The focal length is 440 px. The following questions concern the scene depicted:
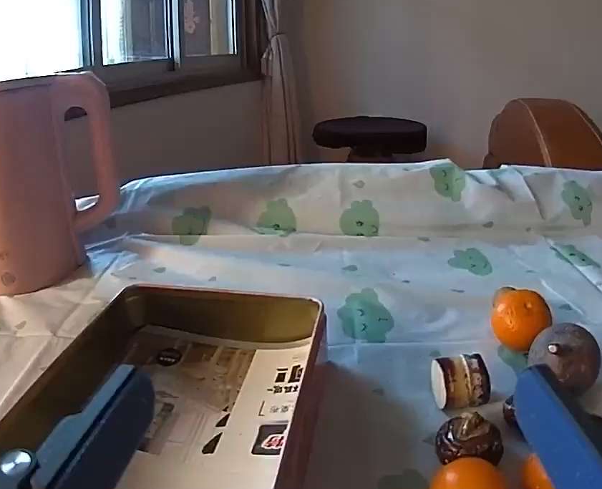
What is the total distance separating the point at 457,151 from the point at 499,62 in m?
0.610

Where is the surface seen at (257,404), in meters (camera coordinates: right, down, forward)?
(-0.028, 0.098, 0.254)

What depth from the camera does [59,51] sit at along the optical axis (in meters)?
1.218

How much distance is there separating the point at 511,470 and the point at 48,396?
0.264 metres

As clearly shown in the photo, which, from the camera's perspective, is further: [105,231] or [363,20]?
[363,20]

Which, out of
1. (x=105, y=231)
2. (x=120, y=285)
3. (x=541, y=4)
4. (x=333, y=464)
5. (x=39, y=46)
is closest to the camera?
(x=333, y=464)

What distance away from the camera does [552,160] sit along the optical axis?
121.4 centimetres

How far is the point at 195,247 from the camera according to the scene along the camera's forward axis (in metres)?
0.454

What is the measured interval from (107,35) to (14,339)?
1483 mm

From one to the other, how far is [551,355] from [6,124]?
48.2 centimetres

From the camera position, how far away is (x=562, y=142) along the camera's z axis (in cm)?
124.5

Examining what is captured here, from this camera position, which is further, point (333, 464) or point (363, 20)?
point (363, 20)

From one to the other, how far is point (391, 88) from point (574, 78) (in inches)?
44.44

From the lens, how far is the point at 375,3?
7.563ft

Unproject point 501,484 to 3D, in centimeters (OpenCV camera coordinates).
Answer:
(8.8, 10.9, 16.0)

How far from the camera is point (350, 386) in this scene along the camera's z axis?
0.268m

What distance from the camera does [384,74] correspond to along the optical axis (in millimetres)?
2466

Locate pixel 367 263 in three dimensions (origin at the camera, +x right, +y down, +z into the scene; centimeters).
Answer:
(6.5, 1.8, 42.5)

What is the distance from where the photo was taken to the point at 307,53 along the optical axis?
2.562m

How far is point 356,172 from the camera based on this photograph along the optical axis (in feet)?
1.697

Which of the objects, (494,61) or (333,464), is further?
(494,61)

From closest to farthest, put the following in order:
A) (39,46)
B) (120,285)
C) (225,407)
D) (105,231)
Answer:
1. (225,407)
2. (120,285)
3. (105,231)
4. (39,46)

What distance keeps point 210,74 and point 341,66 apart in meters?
0.944
